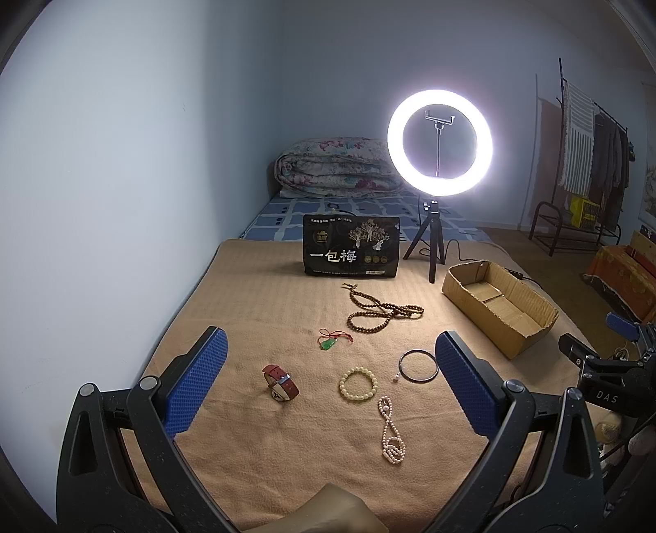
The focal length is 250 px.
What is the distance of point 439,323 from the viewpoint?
46.5 cm

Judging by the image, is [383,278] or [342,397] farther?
[383,278]

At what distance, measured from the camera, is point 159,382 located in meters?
0.07

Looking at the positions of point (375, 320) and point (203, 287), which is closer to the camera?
point (375, 320)

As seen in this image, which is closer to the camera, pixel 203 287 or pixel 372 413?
pixel 372 413

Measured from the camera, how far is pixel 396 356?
0.40 metres

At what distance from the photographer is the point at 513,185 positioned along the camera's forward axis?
5.707 ft

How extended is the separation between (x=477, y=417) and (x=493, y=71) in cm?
233.5

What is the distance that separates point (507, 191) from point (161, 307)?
2448 millimetres

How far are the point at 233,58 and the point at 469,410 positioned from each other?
1018 mm

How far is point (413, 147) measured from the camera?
1.730 ft

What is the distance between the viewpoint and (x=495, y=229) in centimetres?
190.4

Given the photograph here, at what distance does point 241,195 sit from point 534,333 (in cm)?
98.5

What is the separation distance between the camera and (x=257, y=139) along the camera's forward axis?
104.5 cm

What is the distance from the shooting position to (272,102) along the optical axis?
48.19 inches

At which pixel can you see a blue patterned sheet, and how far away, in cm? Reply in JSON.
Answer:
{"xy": [286, 213], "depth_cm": 110.9}

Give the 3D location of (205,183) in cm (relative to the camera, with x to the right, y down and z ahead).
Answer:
(-34.2, -20.8, 61.7)

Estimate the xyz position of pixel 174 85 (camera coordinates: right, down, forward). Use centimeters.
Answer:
(-34.4, -38.7, 38.4)

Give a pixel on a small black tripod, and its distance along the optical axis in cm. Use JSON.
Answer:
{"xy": [433, 235], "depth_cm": 60.5}
